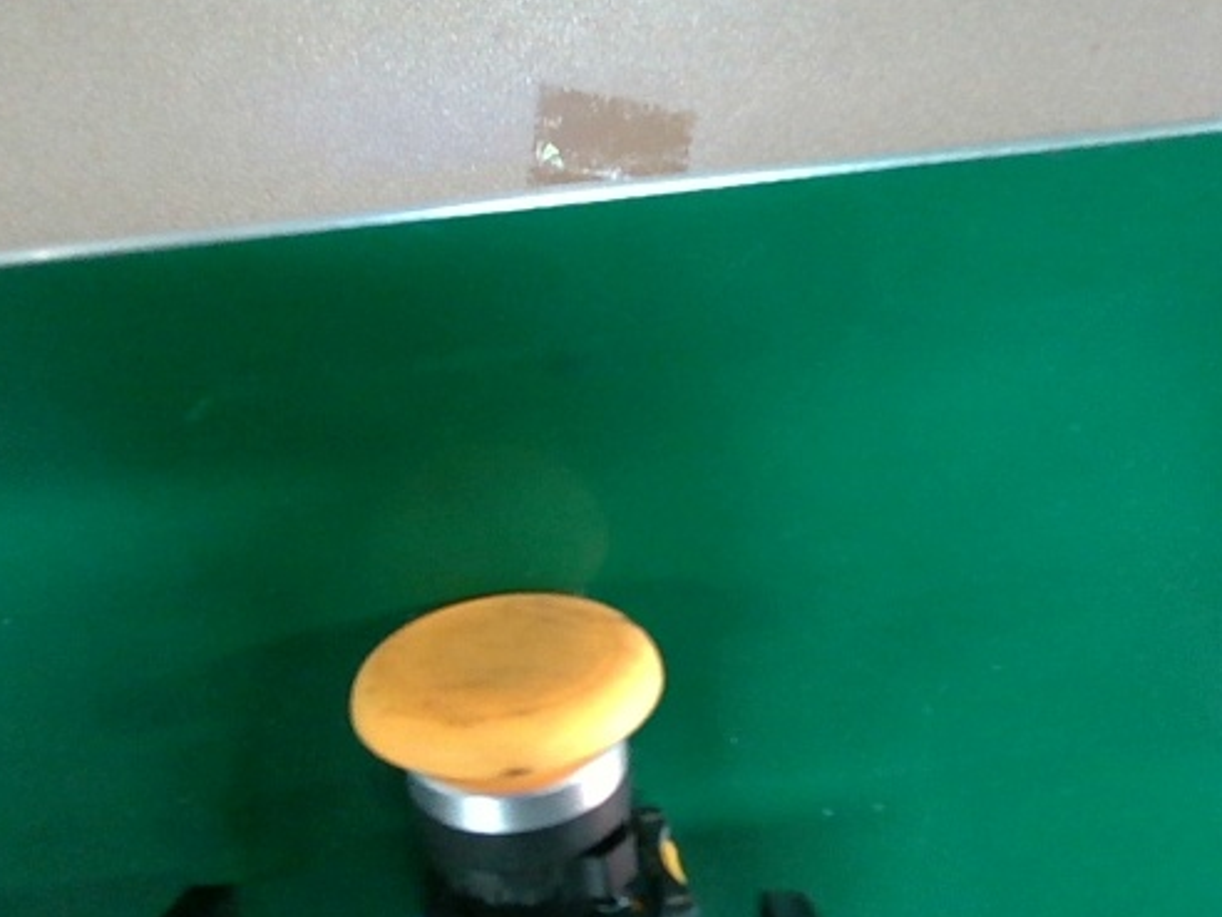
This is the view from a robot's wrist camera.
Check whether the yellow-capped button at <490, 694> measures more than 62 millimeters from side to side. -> no
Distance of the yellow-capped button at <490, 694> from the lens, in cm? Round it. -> 12
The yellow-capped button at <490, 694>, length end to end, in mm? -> 41
